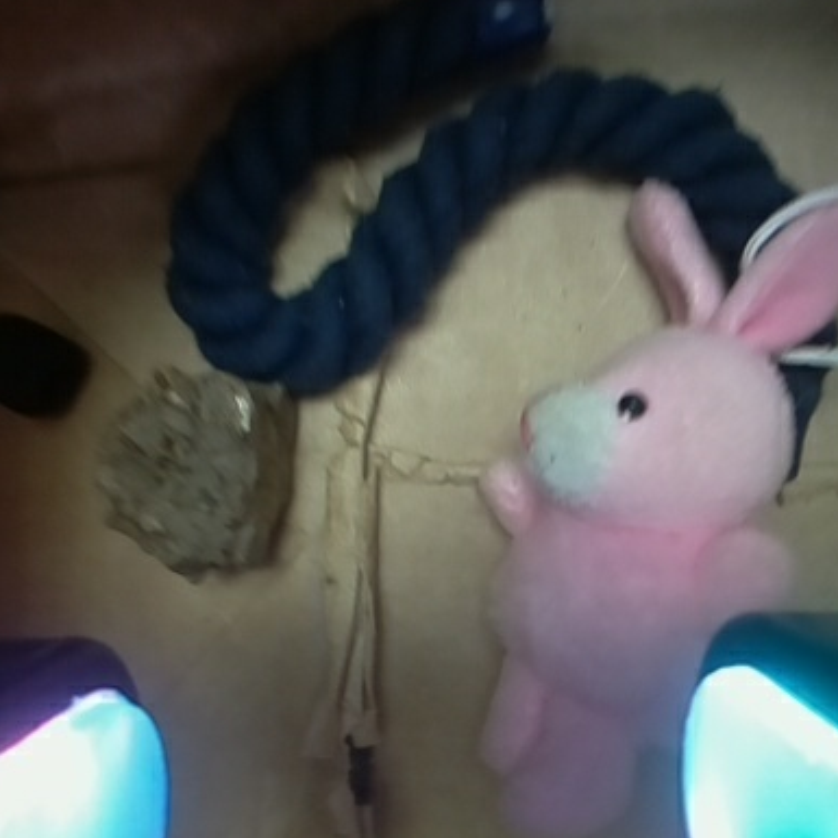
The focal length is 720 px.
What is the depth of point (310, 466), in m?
0.136
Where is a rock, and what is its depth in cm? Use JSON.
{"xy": [190, 473], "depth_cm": 11.4}
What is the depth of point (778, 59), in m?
0.122
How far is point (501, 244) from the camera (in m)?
0.135
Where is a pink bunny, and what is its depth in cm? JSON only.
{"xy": [645, 534], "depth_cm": 10.3}
